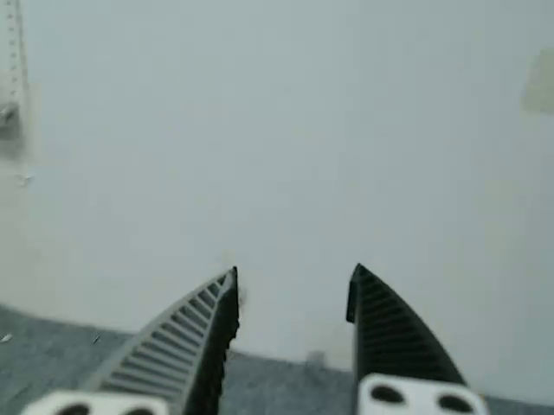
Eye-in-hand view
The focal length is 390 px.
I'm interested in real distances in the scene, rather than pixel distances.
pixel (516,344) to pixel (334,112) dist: 0.359 m
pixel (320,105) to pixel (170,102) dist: 0.162 m
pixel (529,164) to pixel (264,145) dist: 0.272 m
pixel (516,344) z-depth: 0.477 m
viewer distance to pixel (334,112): 0.407 m
